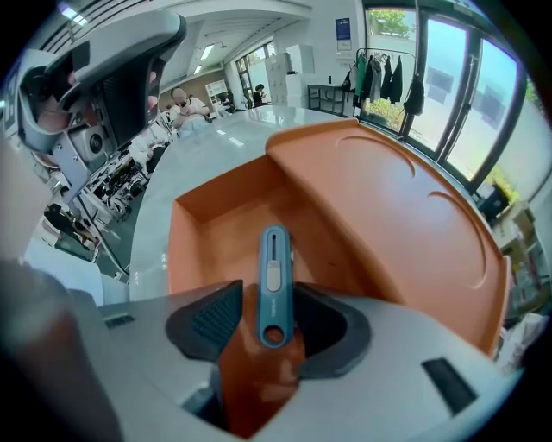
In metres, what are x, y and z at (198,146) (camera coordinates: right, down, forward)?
(-0.237, -0.246, 0.364)

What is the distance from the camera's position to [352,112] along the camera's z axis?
1.854 meters

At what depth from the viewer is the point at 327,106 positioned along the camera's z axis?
6.939 feet

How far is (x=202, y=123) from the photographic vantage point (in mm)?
1311

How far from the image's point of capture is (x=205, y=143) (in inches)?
14.31

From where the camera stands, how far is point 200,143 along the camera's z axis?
0.377m

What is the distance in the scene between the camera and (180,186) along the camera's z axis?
0.232 m

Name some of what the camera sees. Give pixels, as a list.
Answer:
- blue utility knife (273, 280)

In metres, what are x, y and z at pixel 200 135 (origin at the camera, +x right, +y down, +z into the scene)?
(-0.291, -0.353, 0.447)

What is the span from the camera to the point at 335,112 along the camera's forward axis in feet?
6.788

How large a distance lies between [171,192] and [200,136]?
364mm

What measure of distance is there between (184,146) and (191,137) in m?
0.102

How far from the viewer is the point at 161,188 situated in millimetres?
249
